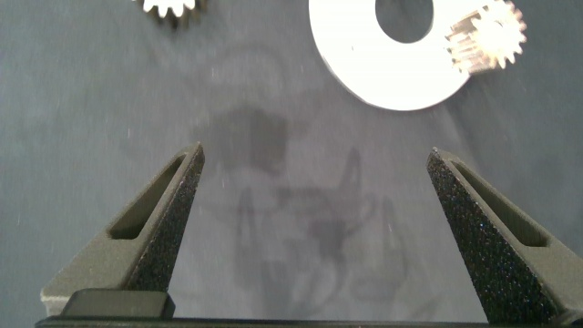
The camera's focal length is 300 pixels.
What's the distance from my viewpoint to the spot at pixel column 273, row 179? Tell me briefly.
From the lens, the spot at pixel column 273, row 179 is about 20.7 centimetres away.

What's the distance from my viewpoint to the spot at pixel column 439, row 142? Tell me briefly.
From the lens, the spot at pixel column 439, row 142 is about 23.1 centimetres away.

What's the distance from my viewpoint to the spot at pixel column 78, row 271? Tell me briefly.
From the lens, the spot at pixel column 78, row 271 is about 6.7 centimetres away.

What's the distance from my viewpoint to the spot at pixel column 101, row 90? Tell me briefly.
From the lens, the spot at pixel column 101, row 90 is about 17.8 centimetres away.

